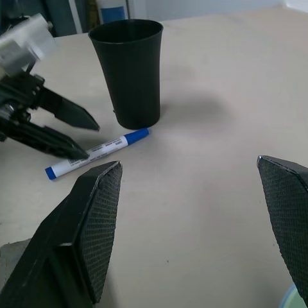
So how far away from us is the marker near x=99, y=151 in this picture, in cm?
29.2
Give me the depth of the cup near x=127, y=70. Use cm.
27.4
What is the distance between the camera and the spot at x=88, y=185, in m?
0.074
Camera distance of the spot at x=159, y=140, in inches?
12.2
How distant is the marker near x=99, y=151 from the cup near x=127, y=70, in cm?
9.5
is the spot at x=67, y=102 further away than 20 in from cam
No.
